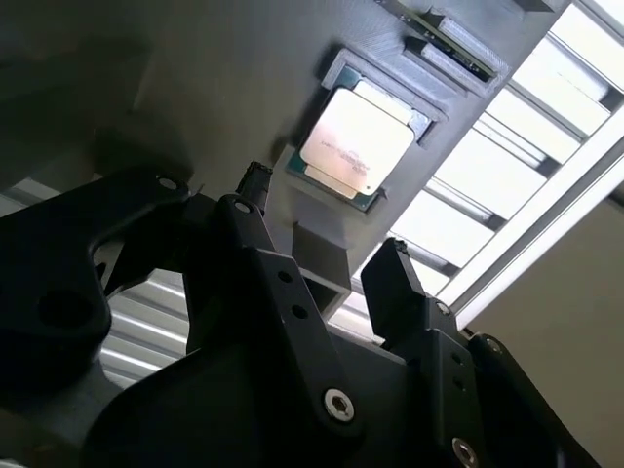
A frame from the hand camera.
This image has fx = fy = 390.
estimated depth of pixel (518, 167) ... 8.1 in.
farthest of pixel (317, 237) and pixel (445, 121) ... Pixel (317, 237).
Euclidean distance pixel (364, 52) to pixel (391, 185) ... 2.6 in.
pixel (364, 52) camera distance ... 6.6 in.
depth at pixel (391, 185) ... 7.9 in.
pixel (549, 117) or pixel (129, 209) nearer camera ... Pixel (129, 209).
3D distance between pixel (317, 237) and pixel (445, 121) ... 3.5 in.
